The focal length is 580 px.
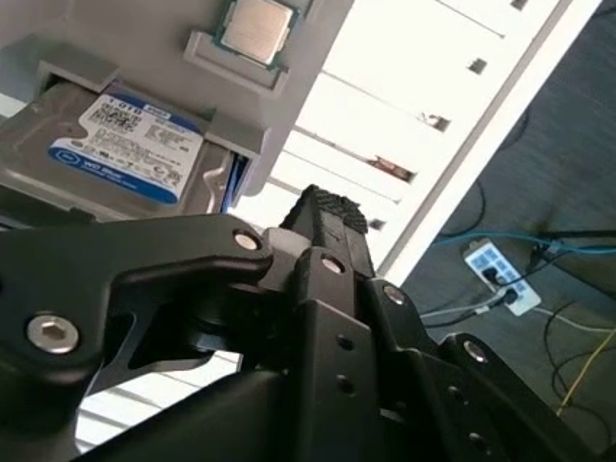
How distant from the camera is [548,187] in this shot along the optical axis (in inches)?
51.60

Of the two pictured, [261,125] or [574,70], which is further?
[574,70]

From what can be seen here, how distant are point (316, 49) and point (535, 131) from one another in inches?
40.78

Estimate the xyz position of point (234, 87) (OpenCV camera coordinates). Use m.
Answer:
(-0.044, -0.085, 0.343)

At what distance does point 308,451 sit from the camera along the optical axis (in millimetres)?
70

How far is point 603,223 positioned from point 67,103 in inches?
52.80

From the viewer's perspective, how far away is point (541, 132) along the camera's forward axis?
1.247 metres

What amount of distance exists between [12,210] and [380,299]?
161 millimetres

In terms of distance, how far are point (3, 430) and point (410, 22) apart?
0.319 metres

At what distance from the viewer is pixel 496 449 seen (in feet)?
0.288

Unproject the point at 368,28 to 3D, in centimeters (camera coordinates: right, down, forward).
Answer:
(3.5, -11.7, 33.7)

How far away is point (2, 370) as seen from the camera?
0.066m

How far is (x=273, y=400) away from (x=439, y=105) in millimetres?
305

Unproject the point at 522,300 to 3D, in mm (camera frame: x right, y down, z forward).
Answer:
(535, 174, 1443)

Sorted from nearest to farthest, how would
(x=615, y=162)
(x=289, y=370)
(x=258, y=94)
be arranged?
(x=289, y=370)
(x=258, y=94)
(x=615, y=162)

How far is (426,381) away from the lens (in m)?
0.098

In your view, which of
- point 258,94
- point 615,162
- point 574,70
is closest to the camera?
point 258,94

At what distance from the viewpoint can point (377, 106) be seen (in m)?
0.360

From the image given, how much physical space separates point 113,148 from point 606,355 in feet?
5.264

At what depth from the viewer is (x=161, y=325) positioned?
108mm

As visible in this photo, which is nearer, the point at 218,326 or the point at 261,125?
the point at 218,326

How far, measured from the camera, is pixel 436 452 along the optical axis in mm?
85

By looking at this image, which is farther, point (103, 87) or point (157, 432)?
point (103, 87)
